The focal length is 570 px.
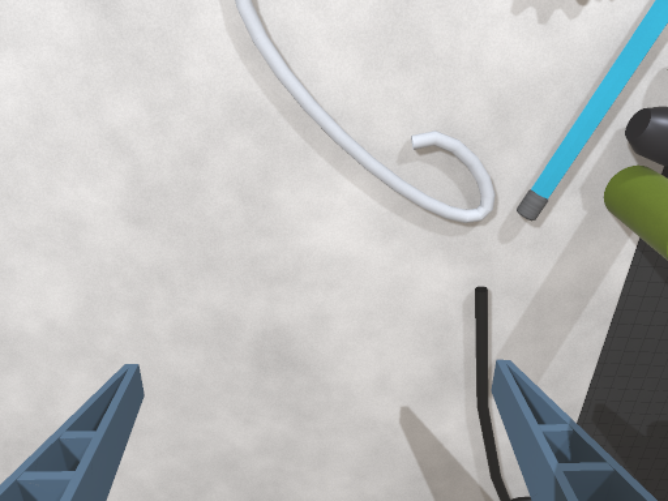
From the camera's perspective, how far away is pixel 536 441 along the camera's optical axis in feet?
0.38

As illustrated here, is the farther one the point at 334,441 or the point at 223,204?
the point at 334,441

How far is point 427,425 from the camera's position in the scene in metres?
0.32

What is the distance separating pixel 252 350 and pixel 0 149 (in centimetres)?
14.7

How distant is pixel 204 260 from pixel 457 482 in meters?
0.20

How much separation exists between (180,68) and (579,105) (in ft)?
0.55

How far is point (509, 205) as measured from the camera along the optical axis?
10.25 inches

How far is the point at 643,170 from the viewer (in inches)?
9.67

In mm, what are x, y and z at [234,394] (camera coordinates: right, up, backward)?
(-54, -78, -306)

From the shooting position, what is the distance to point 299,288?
0.912 feet

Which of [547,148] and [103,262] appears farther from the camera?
[103,262]

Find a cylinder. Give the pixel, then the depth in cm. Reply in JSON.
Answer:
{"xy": [641, 204], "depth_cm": 22.9}

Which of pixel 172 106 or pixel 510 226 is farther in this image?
pixel 510 226

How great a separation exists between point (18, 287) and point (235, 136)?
0.13m

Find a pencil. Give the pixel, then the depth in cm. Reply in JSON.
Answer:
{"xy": [595, 110], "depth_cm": 23.3}

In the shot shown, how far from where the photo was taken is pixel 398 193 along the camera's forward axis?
0.26 meters

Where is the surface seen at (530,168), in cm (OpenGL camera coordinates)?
(8.7, 3.6, -25.3)

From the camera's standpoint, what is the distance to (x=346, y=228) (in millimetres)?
264

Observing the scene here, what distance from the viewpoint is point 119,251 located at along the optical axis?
26.7cm
